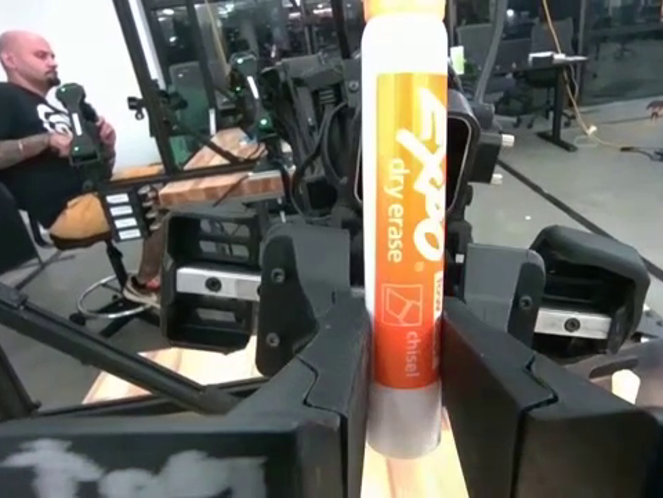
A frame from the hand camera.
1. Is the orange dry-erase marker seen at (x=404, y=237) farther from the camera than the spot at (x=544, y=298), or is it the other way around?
spot at (x=544, y=298)
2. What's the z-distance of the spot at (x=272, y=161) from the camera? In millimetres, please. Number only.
1491
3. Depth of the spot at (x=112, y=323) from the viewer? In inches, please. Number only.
87.5
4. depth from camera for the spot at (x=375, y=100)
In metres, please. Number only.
0.089
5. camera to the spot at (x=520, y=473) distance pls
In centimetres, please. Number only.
6.0
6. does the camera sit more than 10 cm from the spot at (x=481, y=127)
yep
